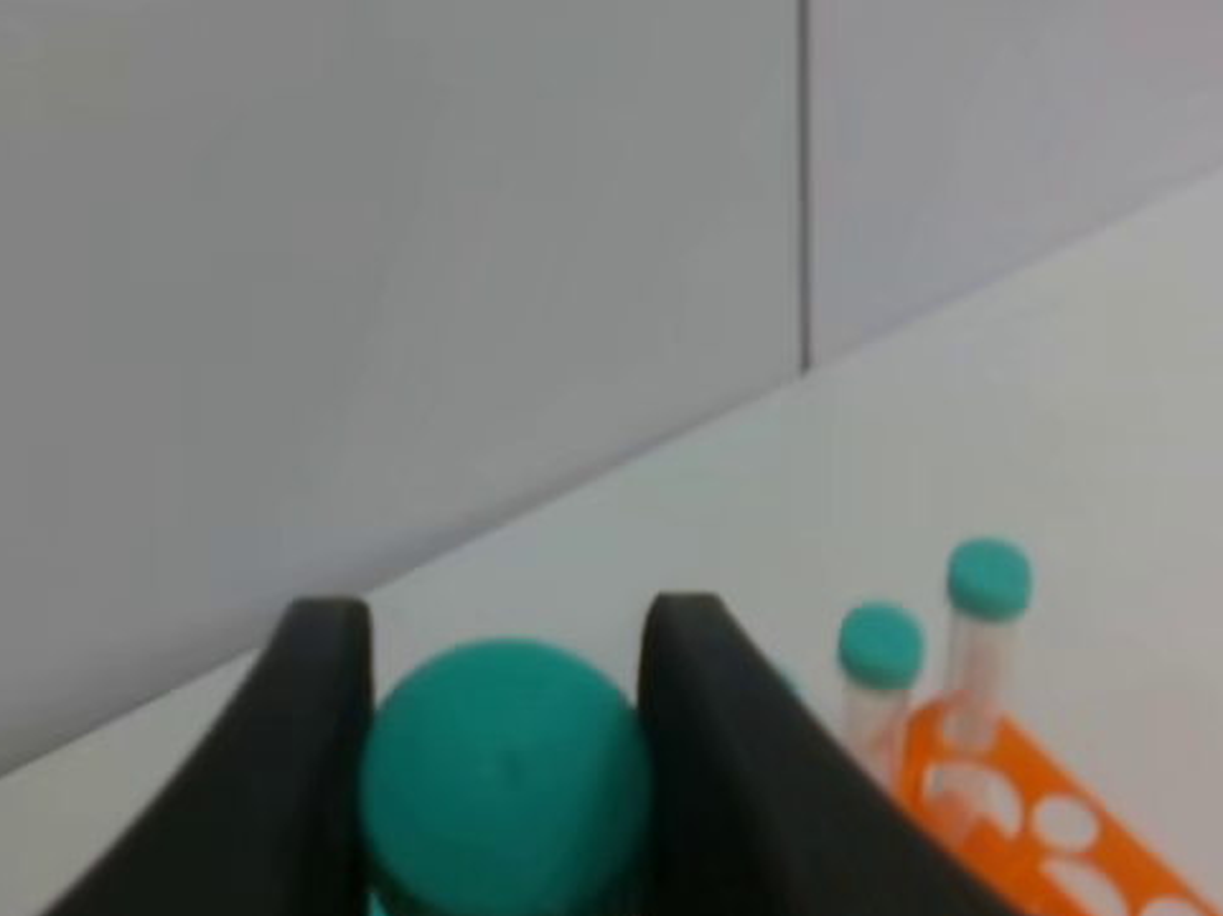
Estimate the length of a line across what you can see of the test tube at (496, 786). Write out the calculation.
Physical size ≈ 1.9 cm
Opposite edges: (359, 786), (649, 786)
Apparent size = 649 − 359 = 290 px
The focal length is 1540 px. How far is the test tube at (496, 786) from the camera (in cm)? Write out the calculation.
Distance from the camera = focal length × physical size ÷ apparent size = 1540 × 1.9 ÷ 290 = 10.1 cm
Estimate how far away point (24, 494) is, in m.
0.486
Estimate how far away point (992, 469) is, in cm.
56.2
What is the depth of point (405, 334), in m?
0.535
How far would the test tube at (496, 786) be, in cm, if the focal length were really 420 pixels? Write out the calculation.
Distance from the camera = focal length × physical size ÷ apparent size = 420 × 1.9 ÷ 290 = 2.8 cm
